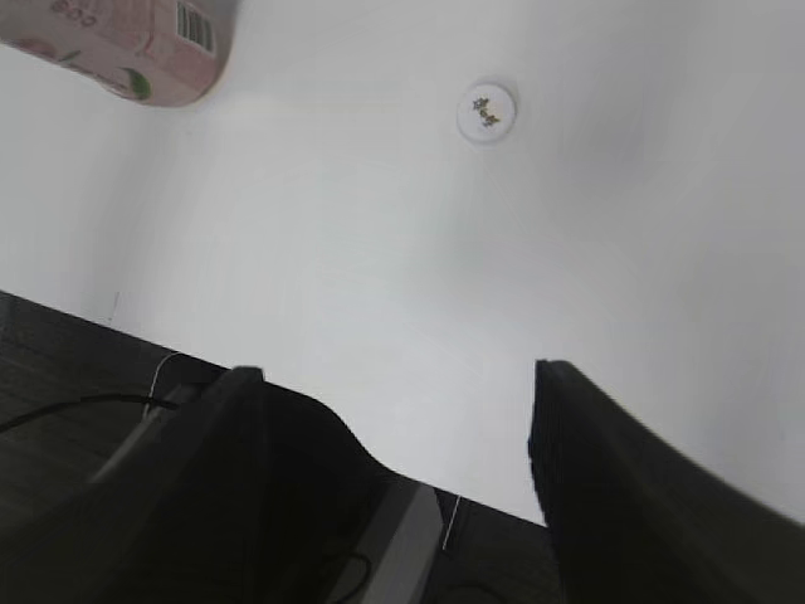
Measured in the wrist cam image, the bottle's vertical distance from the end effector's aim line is 5cm up.
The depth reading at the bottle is 29cm.
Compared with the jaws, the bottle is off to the left.
